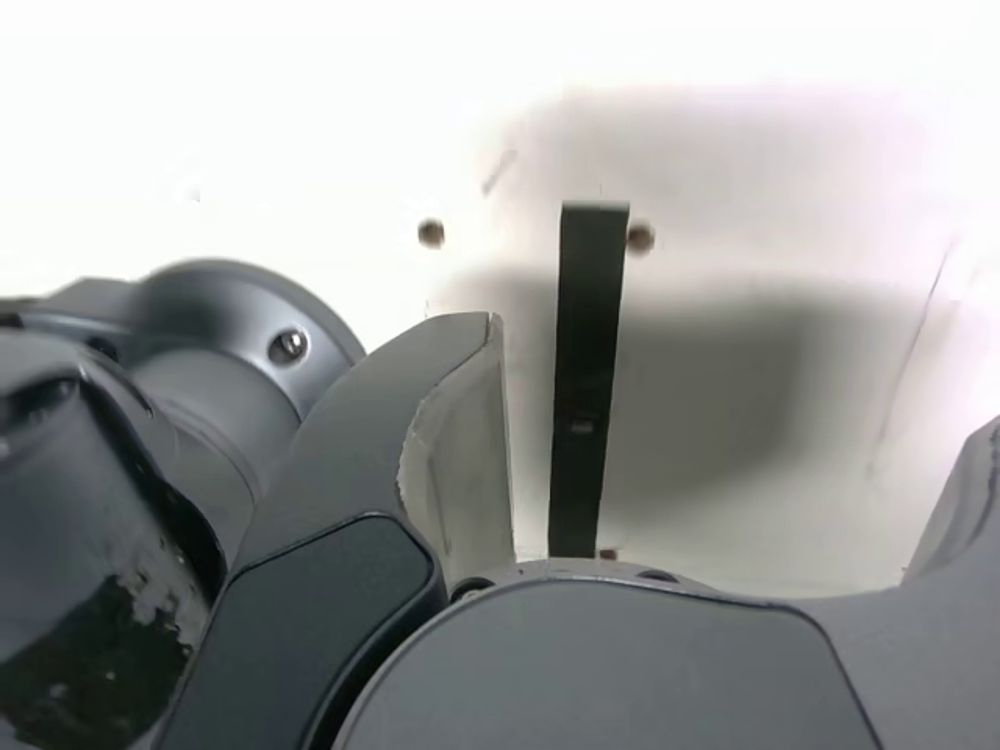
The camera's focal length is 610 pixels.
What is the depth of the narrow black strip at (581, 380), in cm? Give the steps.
Real span: about 2.0 cm
Opposite edges: (555, 380), (613, 382)
Span in pixels = sqrt((613 - 555)^2 + (382 - 380)^2) = 58 px
Distance from the camera = focal length * real span / span in pixels = 610 * 2.0 / 58 = 21.0 cm
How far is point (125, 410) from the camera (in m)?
0.144
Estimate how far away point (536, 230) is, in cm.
18.7
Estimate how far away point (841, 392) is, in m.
0.202
